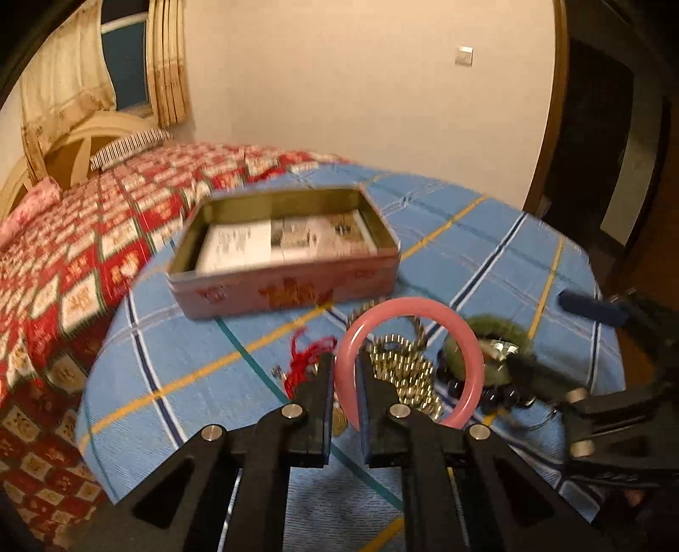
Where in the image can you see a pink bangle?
(471,339)

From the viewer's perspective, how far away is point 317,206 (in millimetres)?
315

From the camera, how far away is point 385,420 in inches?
3.01

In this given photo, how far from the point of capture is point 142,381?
146 millimetres

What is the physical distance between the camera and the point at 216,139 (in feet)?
6.222

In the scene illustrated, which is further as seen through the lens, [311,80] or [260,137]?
[260,137]

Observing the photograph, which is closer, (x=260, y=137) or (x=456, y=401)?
(x=456, y=401)

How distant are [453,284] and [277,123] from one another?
6.349ft

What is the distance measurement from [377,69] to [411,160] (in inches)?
22.18

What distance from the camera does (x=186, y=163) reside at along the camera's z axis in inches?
25.79

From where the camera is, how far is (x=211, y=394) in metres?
0.152

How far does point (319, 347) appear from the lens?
189 millimetres

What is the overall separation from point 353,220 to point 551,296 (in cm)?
25.7

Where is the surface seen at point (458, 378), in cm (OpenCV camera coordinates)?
(8.0, 5.9, 15.8)

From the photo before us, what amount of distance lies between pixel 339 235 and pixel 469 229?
17.7cm

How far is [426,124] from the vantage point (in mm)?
1068

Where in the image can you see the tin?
(276, 292)

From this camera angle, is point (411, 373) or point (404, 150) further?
point (404, 150)

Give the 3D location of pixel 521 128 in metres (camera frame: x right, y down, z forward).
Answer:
(0.806, -0.739, 0.788)
